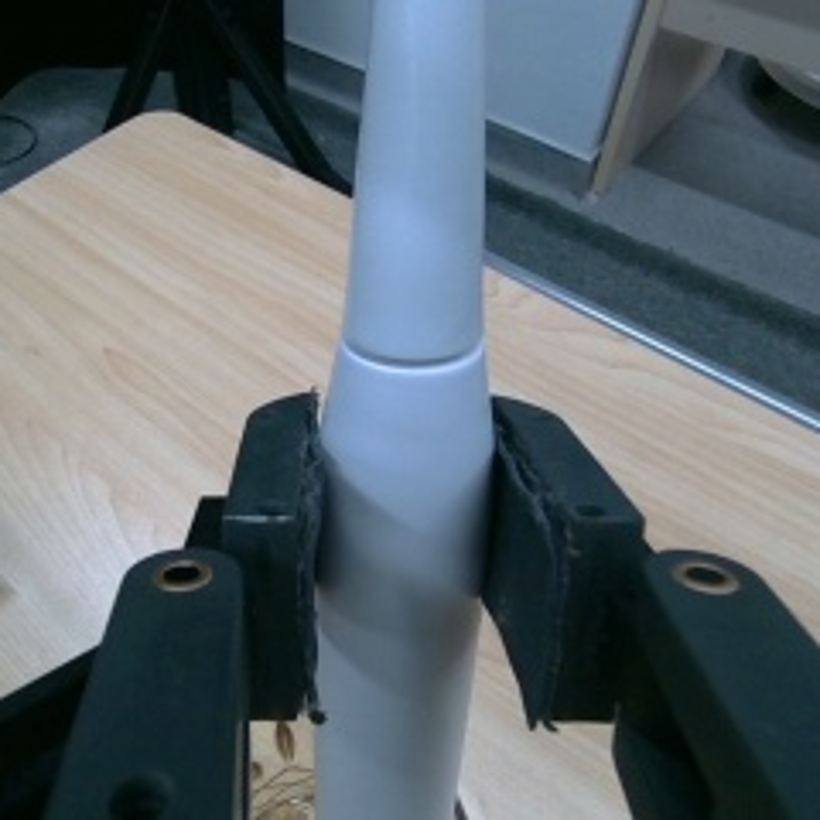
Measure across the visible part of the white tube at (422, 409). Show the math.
Actual size ≈ 1.9 cm
Edges: (326, 408), (490, 411)
Size in pixels = √((490 - 326)² + (411 - 408)²) = 164 px
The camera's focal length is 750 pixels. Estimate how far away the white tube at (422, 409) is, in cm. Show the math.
Depth = focal length · actual size / size in pixels = 750 · 1.9 / 164 = 8.7 cm
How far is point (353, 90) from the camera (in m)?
1.584
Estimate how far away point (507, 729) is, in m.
0.277
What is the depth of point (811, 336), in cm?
119.2
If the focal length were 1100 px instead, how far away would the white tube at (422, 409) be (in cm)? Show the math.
Depth = focal length · actual size / size in pixels = 1100 · 1.9 / 164 = 12.7 cm
